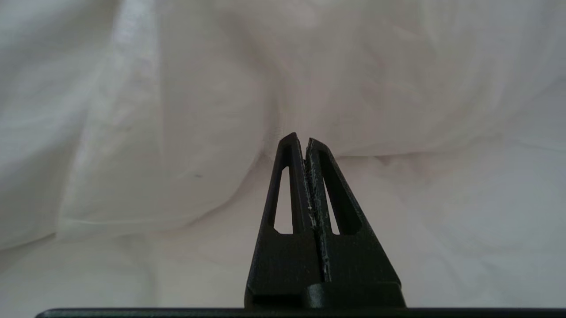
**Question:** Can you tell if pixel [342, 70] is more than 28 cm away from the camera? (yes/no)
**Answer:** no

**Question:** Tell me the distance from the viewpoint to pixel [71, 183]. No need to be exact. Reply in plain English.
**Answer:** I'd say 13 cm.

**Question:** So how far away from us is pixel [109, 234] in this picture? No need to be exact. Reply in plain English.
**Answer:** 15 cm, roughly.

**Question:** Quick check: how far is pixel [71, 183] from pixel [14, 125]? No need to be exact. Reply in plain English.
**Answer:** About 3 cm, straight-line.

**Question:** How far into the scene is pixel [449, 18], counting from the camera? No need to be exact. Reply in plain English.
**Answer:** It's about 13 cm away.

